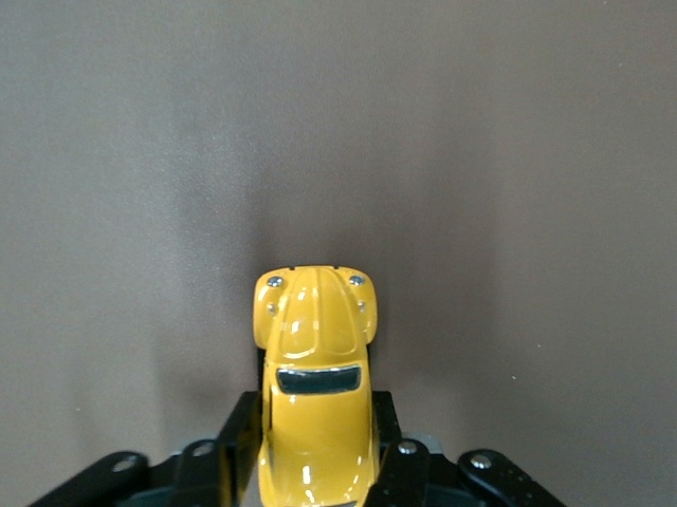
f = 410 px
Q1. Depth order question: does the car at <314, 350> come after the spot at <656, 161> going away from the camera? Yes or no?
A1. No

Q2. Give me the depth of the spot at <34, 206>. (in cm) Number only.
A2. 15.4

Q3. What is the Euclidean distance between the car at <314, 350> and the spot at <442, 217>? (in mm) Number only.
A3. 80

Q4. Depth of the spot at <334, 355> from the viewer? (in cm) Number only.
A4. 14.3

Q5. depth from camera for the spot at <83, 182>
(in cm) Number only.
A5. 15.6

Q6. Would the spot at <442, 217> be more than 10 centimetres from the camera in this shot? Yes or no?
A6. Yes

